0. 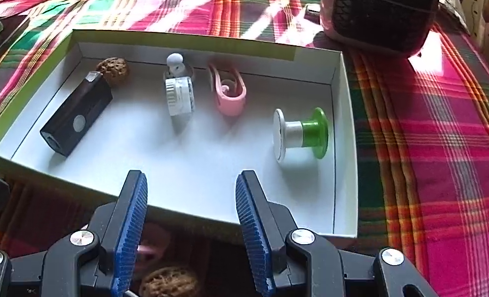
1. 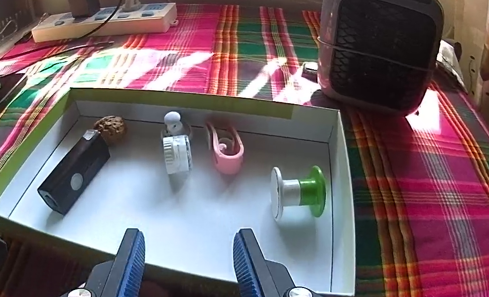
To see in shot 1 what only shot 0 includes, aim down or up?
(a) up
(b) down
(b)
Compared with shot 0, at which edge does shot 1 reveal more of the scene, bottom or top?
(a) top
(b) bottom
(a)
